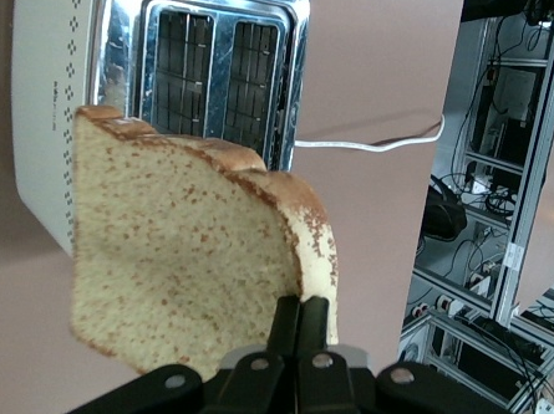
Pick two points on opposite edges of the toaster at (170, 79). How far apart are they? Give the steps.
True span ≈ 21.4 cm
Edge pixels: (11, 79), (300, 79)
Span in pixels = 300 - 11 = 289 px
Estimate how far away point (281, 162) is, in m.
0.37
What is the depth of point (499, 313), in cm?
156.2
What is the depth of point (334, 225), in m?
0.74
